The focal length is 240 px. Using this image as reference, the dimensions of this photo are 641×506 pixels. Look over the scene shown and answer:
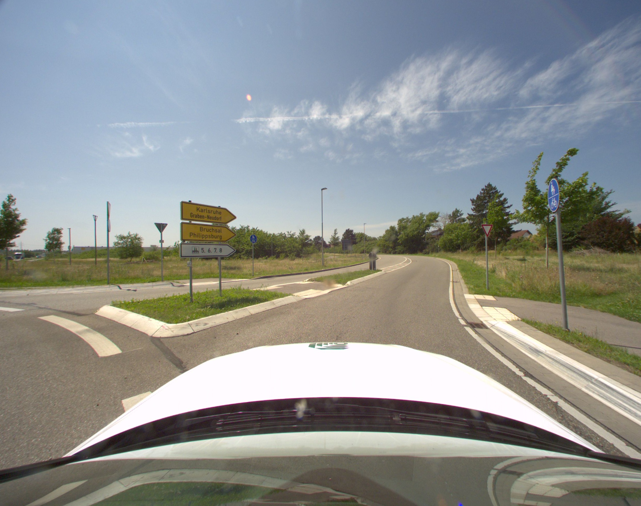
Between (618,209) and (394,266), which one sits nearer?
(394,266)

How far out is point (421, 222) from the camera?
69.3 m

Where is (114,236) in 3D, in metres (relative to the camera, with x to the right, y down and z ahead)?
(-53.04, -3.74, 60.46)

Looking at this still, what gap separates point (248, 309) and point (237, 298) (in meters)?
1.19

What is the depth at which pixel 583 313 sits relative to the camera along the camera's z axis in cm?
617

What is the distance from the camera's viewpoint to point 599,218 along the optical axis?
29.8 metres

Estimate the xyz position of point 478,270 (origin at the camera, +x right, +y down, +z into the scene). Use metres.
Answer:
(10.90, 1.33, 17.05)

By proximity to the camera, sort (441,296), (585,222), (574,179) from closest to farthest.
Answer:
(441,296) < (574,179) < (585,222)

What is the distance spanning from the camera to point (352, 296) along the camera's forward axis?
8.56 m

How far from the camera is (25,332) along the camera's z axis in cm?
465

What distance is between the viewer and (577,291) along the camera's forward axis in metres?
8.28

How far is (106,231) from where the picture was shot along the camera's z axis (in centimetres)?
1110

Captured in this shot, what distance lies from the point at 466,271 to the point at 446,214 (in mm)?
48207

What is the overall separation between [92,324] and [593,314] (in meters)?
11.8

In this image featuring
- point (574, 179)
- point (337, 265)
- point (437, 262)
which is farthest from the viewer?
point (437, 262)

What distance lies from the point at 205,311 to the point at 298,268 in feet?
56.5

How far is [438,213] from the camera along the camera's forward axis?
68301mm

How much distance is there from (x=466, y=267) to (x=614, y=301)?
12.9 m

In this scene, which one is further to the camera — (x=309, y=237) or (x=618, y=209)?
(x=618, y=209)

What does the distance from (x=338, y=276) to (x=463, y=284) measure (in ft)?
20.5

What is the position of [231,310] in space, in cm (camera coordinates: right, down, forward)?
(-225, 141, 578)

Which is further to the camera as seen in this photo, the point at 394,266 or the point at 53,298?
the point at 394,266

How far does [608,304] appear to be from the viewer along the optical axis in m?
6.88
